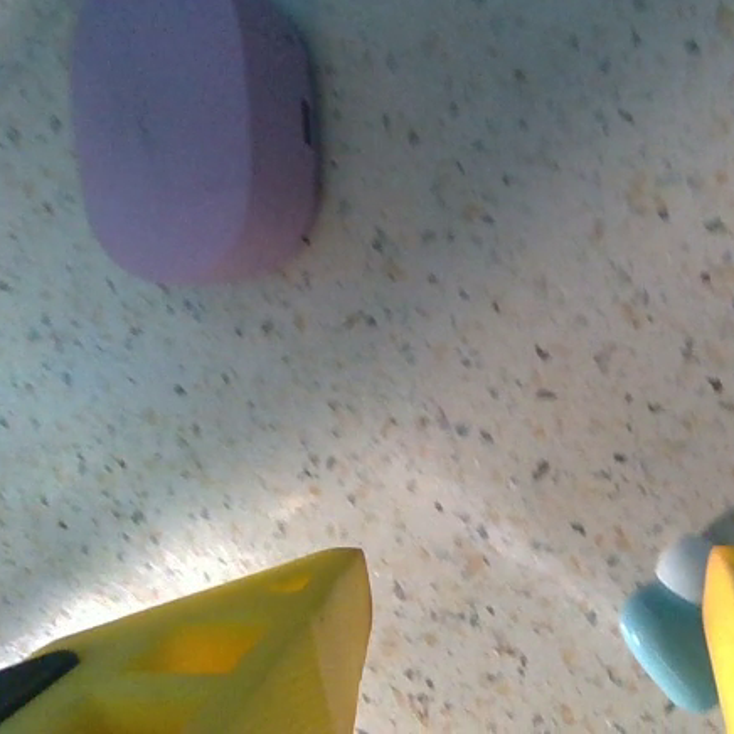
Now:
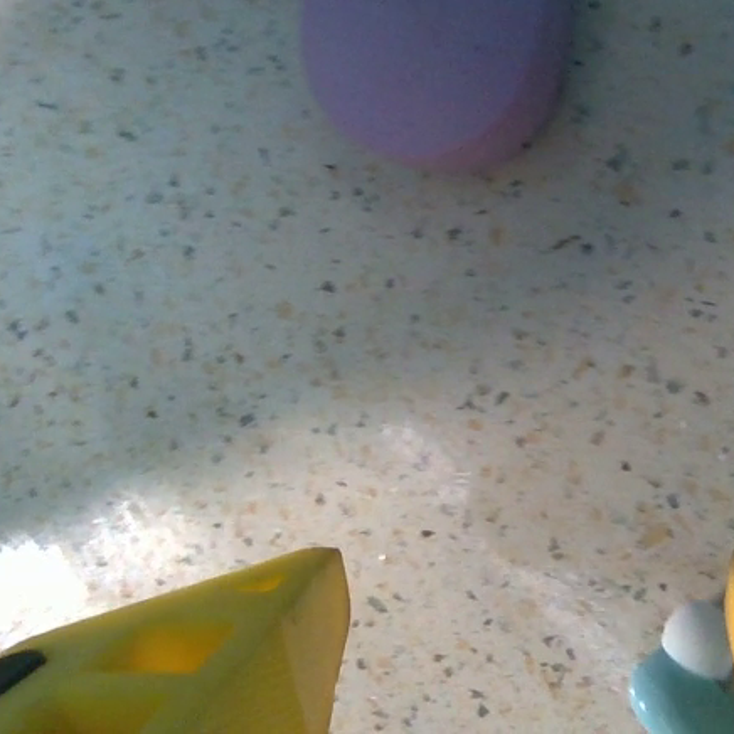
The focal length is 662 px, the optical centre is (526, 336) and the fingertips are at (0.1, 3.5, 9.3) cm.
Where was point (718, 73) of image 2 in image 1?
[441, 153]
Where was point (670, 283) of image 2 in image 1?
[441, 340]
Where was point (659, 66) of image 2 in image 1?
[395, 155]
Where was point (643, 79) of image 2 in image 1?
[386, 169]
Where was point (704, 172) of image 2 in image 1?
[448, 240]
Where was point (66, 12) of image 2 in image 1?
out of view
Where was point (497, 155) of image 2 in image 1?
[275, 256]
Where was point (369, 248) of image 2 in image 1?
[204, 351]
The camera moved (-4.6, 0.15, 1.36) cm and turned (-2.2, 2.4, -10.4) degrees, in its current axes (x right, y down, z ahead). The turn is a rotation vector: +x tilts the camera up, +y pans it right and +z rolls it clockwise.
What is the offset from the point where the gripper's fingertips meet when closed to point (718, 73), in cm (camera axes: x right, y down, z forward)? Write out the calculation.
Same point in image 1: (441, 153)
Lens distortion: small
With the camera's turn undone = (441, 153) rotated by (2.2, -2.4, 10.4) degrees = (449, 109)
Parallax in x = 449 − 718 = -269 px
Pixels from centre = 449 − 526 = -77 px
Depth = (focal length × move right − pixels from centre × move ahead) ÷ parallax = (662 × (-4.6) − (-77) × 1.36) ÷ (-269) = (-3045.2 − (-104.72)) ÷ (-269) = -2940.48 ÷ (-269) = 10.9 cm
Right of the camera = (x − centre x) × depth ÷ focal length = (718 − 526) × 10.9 ÷ 662 = 3.2 cm
Down from the camera = (y − centre y) × depth ÷ focal length = (73 − 336) × 10.9 ÷ 662 = -4.3 cm
From the fingertips = (right, down, depth) − fingertips = (3.2, -4.3, 10.9) − (0.1, 3.5, 9.3) = (3.1, -7.8, 1.6) cm
Between the fingers? no
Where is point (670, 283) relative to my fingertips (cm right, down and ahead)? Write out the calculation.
Same point in image 1: (441, 340)
Lens distortion: small
With the camera's turn undone = (441, 340) rotated by (2.2, -2.4, 10.4) degrees = (416, 297)
Parallax in x = 416 − 670 = -254 px
Pixels from centre = 416 − 526 = -110 px
Depth = (focal length × move right − pixels from centre × move ahead) ÷ parallax = (662 × (-4.6) − (-110) × 1.36) ÷ (-254) = (-3045.2 − (-149.6)) ÷ (-254) = -2895.6 ÷ (-254) = 11.4 cm
Right of the camera = (x − centre x) × depth ÷ focal length = (670 − 526) × 11.4 ÷ 662 = 2.5 cm
Down from the camera = (y − centre y) × depth ÷ focal length = (283 − 336) × 11.4 ÷ 662 = -0.9 cm
From the fingertips = (right, down, depth) − fingertips = (2.5, -0.9, 11.4) − (0.1, 3.5, 9.3) = (2.4, -4.4, 2.1) cm
Between the fingers? no
